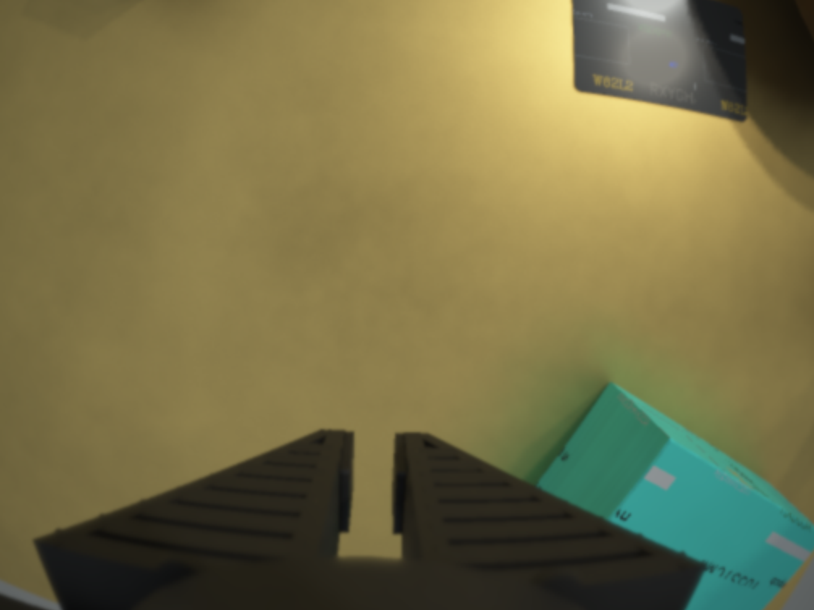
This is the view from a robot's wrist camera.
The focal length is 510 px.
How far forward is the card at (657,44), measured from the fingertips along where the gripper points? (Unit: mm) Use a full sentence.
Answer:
Only counting the approach direction, the card at (657,44) is forward of the fingertip plane by 97 mm.
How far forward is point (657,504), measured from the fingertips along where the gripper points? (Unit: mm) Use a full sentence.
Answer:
Only counting the approach direction, point (657,504) is forward of the fingertip plane by 41 mm.
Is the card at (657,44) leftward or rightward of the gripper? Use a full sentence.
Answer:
The side of the gripper that the card at (657,44) is on is the right.
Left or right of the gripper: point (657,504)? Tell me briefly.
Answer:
Point (657,504) is positioned to the gripper's right.
